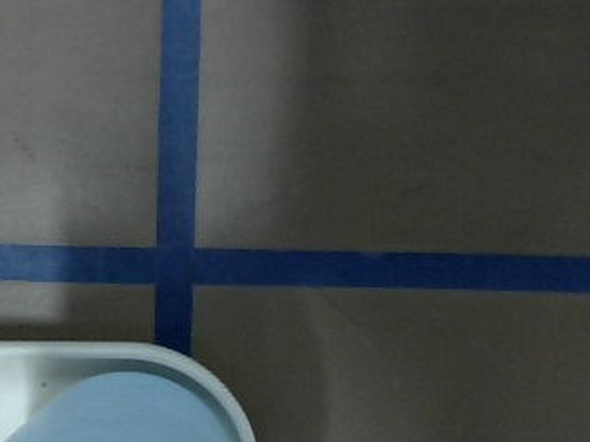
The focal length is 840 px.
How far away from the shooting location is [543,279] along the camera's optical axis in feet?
0.76

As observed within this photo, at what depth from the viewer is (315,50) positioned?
217 millimetres

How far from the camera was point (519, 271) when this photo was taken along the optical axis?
0.23m

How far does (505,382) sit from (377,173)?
68 mm

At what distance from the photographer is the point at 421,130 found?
8.75 inches

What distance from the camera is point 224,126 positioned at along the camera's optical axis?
0.22 metres

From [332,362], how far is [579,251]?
72mm

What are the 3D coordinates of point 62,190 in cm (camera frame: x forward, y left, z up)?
(21.6, 6.0, 0.8)

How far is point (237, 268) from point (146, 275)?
2.4cm

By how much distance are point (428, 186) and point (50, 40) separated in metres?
0.10

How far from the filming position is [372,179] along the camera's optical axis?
223 millimetres

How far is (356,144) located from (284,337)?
2.16 inches

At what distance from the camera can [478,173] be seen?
0.739 feet

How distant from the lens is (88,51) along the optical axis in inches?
8.33

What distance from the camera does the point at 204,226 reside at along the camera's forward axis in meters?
0.22

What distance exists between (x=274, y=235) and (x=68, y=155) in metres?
0.06

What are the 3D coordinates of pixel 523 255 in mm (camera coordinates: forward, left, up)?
(230, -61, -9)

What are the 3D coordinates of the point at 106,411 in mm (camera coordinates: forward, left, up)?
(183, 41, -42)
